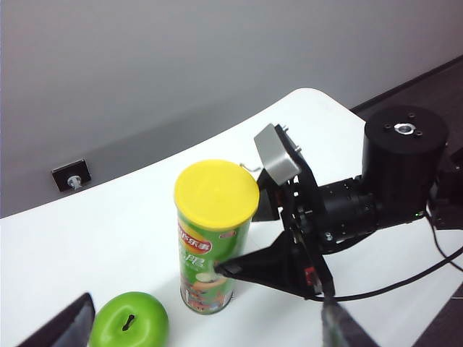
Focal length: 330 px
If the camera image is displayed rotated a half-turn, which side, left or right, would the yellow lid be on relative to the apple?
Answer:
left
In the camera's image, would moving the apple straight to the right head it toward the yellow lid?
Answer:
yes
